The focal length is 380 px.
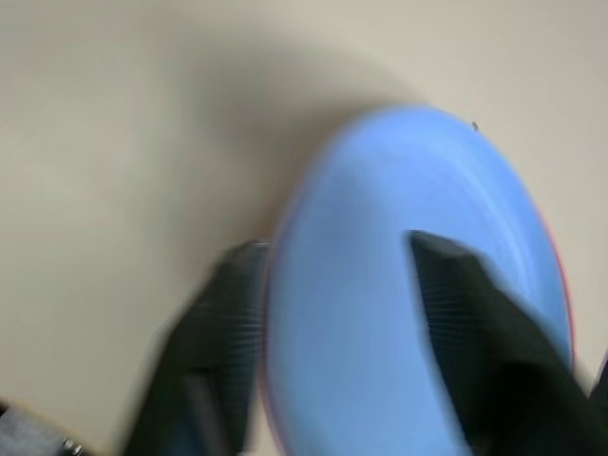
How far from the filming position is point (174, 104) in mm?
157

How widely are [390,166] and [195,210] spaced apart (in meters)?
0.093

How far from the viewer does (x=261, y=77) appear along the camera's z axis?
0.582 ft

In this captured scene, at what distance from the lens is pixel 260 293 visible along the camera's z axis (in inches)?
3.36

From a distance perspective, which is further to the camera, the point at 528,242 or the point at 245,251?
the point at 528,242

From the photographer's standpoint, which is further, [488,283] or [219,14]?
[219,14]

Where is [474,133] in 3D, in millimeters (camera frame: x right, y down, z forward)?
(102, -55, 218)

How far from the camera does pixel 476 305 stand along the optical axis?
0.228 ft

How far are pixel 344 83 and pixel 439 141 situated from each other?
0.059 metres

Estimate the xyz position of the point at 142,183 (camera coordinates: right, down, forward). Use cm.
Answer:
(-6.1, -1.7, 14.5)

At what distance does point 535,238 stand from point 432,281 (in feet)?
0.606

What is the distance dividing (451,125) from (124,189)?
6.77 inches

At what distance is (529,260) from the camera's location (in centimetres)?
22.7

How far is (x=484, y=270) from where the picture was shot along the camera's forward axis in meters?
0.076

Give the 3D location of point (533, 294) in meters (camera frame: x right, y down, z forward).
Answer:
(0.141, 0.041, 0.225)

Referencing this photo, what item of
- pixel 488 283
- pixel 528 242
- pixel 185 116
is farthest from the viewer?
pixel 528 242

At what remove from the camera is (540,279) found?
22.7 centimetres

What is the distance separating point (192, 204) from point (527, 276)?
0.201m

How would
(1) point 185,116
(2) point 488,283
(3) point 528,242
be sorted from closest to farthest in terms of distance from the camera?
1. (2) point 488,283
2. (1) point 185,116
3. (3) point 528,242

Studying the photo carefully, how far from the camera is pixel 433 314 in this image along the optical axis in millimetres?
83

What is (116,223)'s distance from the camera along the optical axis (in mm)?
138

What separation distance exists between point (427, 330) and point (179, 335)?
0.177 ft
